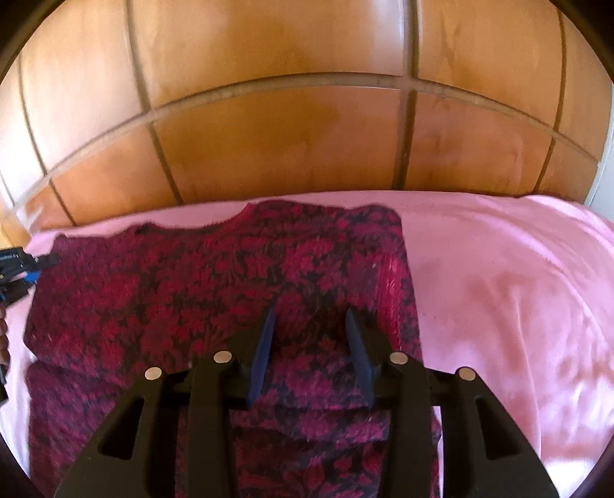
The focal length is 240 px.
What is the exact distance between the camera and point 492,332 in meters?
0.148

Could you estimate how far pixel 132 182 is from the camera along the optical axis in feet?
1.070

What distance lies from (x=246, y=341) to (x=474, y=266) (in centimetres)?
22.4

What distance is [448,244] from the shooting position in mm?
216

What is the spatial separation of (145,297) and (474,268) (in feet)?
1.018

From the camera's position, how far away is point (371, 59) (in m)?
0.201

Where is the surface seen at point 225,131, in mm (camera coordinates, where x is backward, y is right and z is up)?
(-284, -113, 177)

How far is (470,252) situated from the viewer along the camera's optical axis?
0.208 metres

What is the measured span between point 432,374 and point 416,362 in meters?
0.010

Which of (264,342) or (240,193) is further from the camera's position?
(240,193)

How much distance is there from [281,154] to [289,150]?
0.012 metres

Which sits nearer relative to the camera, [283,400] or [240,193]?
[283,400]

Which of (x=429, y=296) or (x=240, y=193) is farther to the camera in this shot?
(x=240, y=193)

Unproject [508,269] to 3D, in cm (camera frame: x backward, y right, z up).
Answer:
(-18.7, 22.0, -1.2)

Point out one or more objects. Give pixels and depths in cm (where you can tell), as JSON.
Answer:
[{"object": "wooden headboard", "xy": [288, 146], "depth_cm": 30.5}, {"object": "garment", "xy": [215, 299]}, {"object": "pink bedspread", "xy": [499, 291]}]

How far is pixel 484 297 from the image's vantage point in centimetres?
17.1

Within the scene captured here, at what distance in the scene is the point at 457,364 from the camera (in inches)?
5.48

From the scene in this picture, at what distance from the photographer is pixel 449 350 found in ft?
0.485
